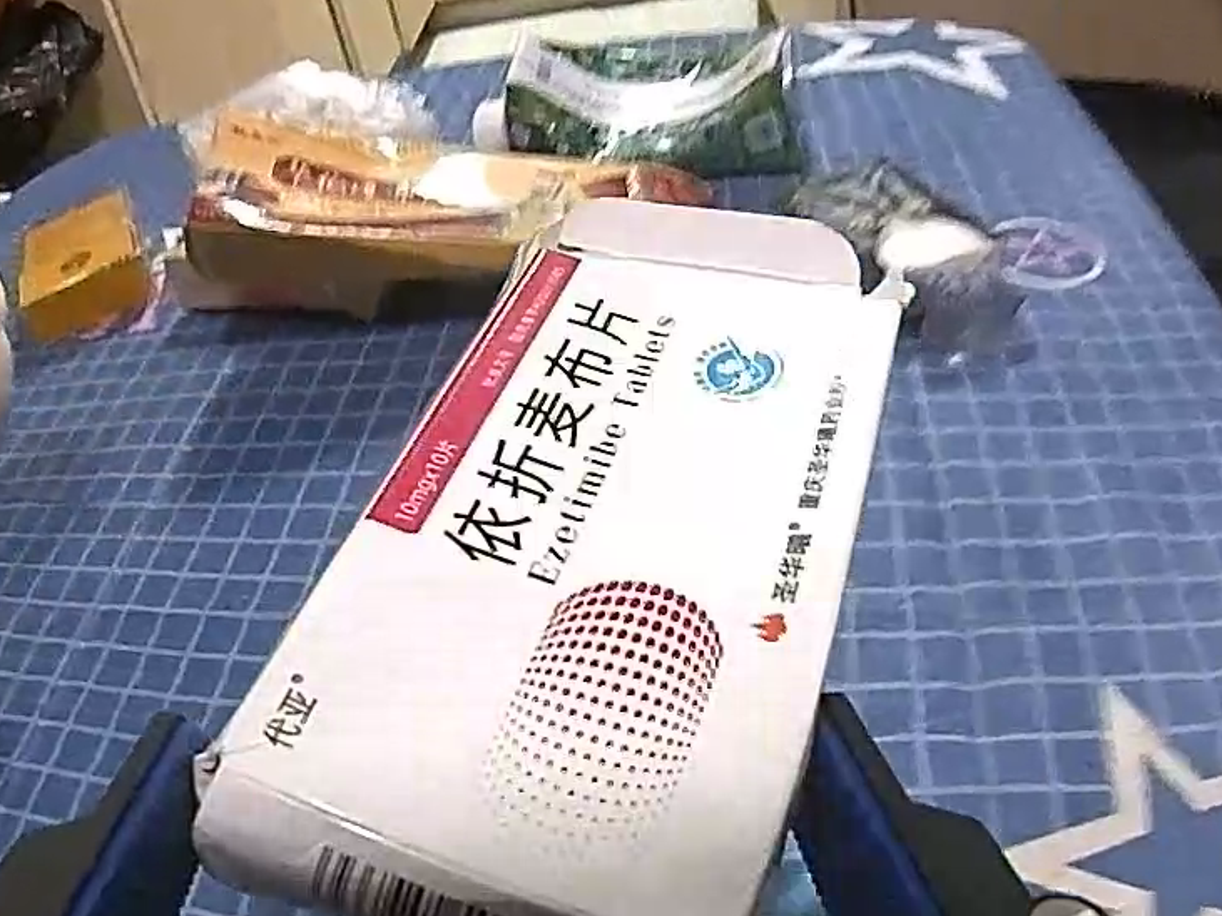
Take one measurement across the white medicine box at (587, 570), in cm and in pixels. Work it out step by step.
Physical size ≈ 6.0 cm
Opposite edges: (370, 508), (831, 641)
Size in pixels = √((831 − 370)² + (641 − 508)²) = 480 px
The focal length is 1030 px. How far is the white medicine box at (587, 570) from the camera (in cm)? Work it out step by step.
Depth = focal length × physical size / size in pixels = 1030 × 6.0 / 480 = 12.9 cm
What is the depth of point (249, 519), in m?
0.28
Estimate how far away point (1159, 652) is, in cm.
17.9
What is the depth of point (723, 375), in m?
0.14
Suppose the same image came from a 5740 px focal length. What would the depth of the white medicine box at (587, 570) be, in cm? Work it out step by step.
Depth = focal length × physical size / size in pixels = 5740 × 6.0 / 480 = 71.8 cm
